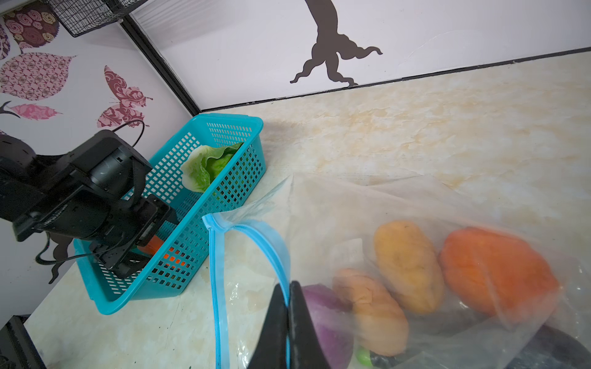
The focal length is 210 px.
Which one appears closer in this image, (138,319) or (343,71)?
(138,319)

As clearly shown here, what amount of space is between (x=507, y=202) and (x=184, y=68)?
0.88 metres

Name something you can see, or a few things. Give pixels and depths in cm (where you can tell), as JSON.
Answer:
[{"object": "orange pumpkin", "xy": [496, 271], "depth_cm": 17.9}, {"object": "dark eggplant", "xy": [550, 348]}, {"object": "clear zip-top bag", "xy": [351, 204]}, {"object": "light-blue zipper", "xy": [220, 287]}, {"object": "purple onion", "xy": [326, 316]}]

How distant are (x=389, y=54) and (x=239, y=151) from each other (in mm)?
417

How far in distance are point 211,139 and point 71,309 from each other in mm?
445

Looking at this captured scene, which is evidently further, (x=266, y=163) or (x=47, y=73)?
(x=47, y=73)

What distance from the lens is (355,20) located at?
1.530ft

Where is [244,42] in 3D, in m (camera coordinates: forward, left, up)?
(0.592, 0.120, 0.353)

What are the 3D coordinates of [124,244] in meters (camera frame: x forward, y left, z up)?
(0.302, 0.237, -0.095)

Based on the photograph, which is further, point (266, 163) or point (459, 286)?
point (266, 163)

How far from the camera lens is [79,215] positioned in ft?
0.80

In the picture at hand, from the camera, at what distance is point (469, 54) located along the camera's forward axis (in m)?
0.43

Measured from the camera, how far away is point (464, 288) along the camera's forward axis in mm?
186

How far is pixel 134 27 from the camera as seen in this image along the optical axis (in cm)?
66.1

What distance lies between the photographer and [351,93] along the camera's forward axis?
51.4cm

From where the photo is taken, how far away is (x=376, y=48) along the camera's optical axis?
48.7cm

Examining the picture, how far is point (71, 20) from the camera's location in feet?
1.75

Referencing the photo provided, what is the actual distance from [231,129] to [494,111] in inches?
18.79
